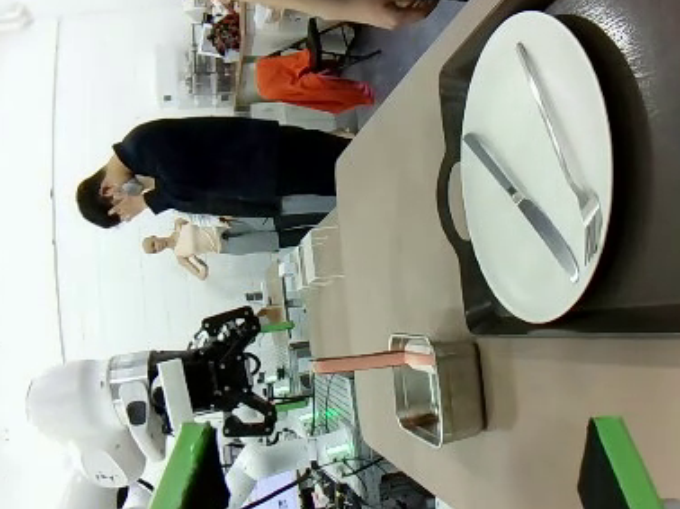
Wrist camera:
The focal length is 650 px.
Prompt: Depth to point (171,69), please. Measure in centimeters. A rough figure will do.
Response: 456 cm.

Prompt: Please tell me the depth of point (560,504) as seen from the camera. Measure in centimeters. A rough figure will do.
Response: 54 cm.

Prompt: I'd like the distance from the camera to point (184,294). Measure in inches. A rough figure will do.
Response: 178 in.

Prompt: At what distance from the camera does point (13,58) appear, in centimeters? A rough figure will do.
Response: 421 cm.

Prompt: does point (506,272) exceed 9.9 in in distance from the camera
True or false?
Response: True.

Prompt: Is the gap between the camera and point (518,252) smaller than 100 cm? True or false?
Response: True.

